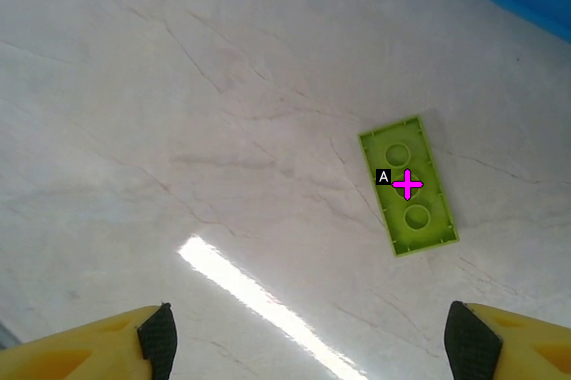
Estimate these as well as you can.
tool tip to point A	11 centimeters.
